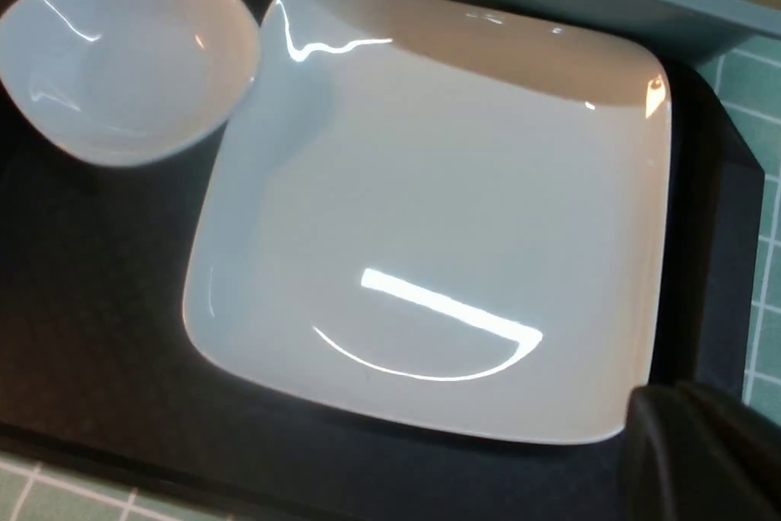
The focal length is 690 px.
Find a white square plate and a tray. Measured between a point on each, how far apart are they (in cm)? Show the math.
White square plate: at (423, 280), depth ≈ 37.1 cm
Tray: at (68, 379), depth ≈ 34.1 cm
Difference across the image ≈ 18.1 cm
Depth difference = 37.1 − 34.1 = 3.0 cm
Straight-line distance = √(difference across the image² + depth difference²) = √(18.1² + 3.0²) = 18.3 cm
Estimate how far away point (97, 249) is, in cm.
36.2
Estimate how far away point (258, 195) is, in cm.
37.4
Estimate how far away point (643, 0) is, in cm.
34.4
